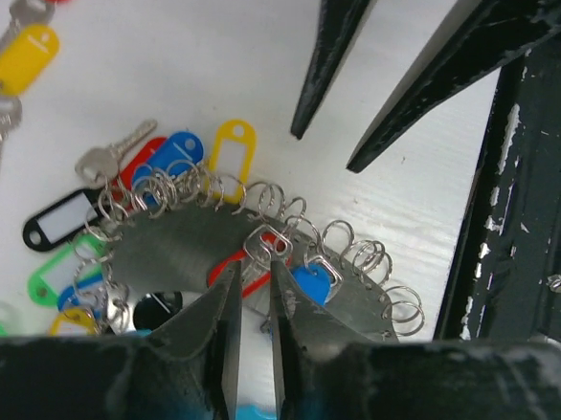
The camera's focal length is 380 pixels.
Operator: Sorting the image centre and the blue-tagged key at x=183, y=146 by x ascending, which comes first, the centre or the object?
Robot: The object
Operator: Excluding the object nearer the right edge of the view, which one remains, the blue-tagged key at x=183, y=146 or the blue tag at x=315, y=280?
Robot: The blue-tagged key
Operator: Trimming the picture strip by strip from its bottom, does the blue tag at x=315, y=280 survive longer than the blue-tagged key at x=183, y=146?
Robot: No
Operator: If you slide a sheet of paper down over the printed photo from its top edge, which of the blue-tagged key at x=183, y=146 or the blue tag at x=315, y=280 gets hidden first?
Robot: The blue-tagged key
